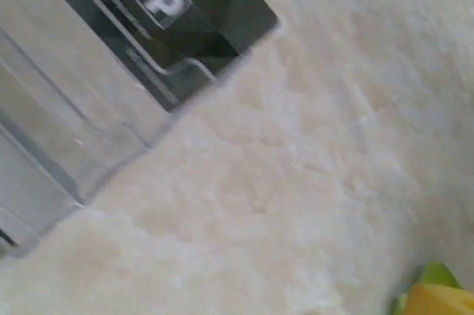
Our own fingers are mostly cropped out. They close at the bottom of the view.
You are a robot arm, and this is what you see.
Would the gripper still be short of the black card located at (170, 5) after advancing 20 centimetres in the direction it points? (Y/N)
N
